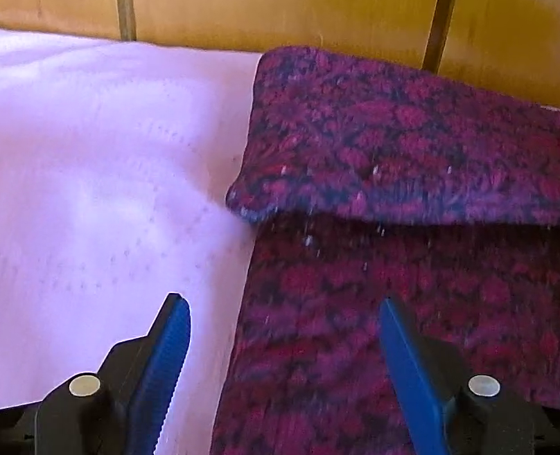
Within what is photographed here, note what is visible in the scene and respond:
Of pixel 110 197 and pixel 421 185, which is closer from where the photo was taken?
pixel 421 185

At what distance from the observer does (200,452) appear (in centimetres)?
16.2

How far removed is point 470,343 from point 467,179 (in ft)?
0.274

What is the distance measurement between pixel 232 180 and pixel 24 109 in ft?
0.749

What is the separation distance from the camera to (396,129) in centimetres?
23.6

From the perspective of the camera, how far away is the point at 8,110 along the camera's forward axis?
340 millimetres

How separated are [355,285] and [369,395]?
5.4 cm

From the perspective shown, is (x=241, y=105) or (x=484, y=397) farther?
(x=241, y=105)

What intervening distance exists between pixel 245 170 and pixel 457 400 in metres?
0.178

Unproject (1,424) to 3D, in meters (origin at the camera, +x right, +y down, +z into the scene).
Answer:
(-0.055, 0.040, 0.066)

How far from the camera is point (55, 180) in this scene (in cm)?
27.4

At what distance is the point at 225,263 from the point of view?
0.235 m

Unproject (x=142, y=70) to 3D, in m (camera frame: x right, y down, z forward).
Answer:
(-0.141, -0.158, 0.401)

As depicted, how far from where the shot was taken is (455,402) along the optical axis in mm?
75

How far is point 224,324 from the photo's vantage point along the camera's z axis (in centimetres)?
20.7

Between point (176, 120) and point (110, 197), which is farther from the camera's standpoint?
point (176, 120)

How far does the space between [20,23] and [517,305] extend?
2.148 feet

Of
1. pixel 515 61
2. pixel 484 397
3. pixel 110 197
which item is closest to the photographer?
pixel 484 397

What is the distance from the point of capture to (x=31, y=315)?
20.0 cm

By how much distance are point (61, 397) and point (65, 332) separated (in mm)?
145

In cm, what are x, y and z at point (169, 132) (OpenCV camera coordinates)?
(-8.6, -7.3, 32.0)

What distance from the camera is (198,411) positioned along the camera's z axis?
175 millimetres

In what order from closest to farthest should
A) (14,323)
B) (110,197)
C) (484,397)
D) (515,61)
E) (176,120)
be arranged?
1. (484,397)
2. (14,323)
3. (110,197)
4. (176,120)
5. (515,61)
